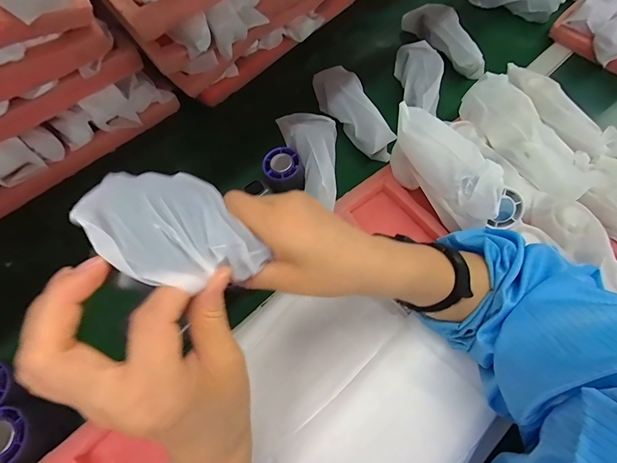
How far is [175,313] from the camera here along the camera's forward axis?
18.3cm

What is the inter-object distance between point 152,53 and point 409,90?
38.3 cm

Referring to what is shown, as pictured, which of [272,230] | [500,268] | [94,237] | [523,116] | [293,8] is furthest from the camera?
[293,8]

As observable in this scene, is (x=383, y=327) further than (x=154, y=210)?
Yes

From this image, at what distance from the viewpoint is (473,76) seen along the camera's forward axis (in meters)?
0.62

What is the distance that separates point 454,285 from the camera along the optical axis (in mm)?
309

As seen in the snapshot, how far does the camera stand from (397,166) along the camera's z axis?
48.9 centimetres

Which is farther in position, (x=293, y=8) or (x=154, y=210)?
(x=293, y=8)

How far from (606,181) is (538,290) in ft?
0.89

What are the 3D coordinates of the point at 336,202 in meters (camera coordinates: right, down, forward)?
(0.039, -0.038, 0.479)

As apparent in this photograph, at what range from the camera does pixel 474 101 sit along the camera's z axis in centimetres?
48.2

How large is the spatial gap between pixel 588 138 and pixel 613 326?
0.36 meters

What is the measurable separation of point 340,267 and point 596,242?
349mm

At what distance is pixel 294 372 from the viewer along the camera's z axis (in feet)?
1.21

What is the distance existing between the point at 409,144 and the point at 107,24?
0.45m

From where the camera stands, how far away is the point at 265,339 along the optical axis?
37.6 centimetres

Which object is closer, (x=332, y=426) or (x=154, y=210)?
(x=154, y=210)

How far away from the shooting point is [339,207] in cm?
47.4

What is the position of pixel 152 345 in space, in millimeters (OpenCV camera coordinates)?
(-72, 53, 175)

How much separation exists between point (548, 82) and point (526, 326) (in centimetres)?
42.6

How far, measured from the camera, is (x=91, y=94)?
21.14 inches

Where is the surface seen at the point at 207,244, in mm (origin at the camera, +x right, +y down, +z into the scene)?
(-55, 7, 204)

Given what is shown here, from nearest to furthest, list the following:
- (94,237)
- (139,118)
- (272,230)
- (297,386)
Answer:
1. (94,237)
2. (272,230)
3. (297,386)
4. (139,118)
